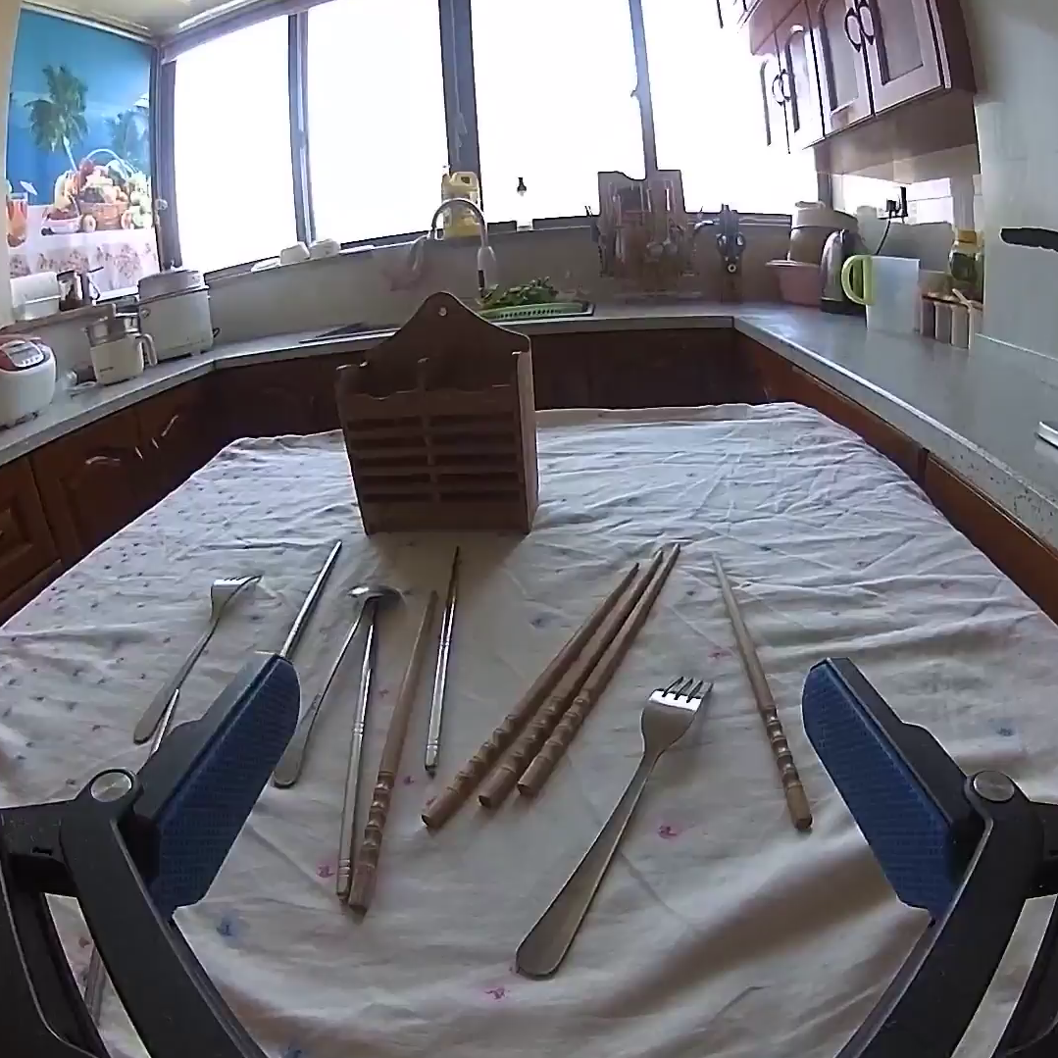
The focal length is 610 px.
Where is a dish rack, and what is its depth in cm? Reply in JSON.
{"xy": [439, 400], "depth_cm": 44.1}
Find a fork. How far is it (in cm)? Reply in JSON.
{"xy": [669, 710], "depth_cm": 25.4}
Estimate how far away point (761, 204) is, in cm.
190.4
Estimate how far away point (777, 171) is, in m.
1.856
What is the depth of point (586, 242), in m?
1.836
